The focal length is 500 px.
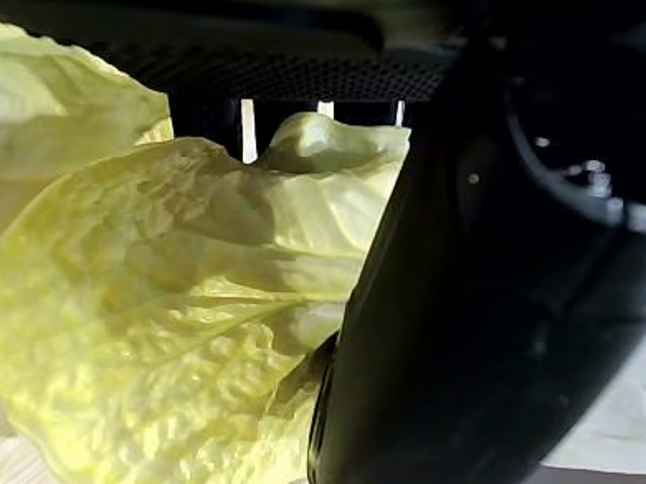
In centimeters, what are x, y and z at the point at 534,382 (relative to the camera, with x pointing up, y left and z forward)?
(-1.6, -2.5, 5.9)

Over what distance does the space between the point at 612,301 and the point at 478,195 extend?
1.8 centimetres

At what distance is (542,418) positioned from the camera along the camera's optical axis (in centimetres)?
6.2

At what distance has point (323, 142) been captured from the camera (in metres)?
0.11

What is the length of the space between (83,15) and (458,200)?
0.155ft

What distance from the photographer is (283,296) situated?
0.325 feet

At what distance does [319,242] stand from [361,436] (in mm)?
38

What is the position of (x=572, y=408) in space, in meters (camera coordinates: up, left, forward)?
(-0.020, -0.031, 0.062)

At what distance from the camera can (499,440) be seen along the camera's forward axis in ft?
0.22

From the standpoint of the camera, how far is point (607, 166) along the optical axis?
0.156 ft

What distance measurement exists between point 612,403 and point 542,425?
0.204 feet

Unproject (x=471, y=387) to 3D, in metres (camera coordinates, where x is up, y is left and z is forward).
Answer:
(-0.018, -0.018, 0.061)

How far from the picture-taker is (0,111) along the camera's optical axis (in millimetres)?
142

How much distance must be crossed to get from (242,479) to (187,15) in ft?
0.29

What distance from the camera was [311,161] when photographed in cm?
10.7

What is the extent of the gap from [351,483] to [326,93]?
63mm

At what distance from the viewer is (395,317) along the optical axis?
65 mm

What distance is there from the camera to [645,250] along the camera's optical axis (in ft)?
0.16
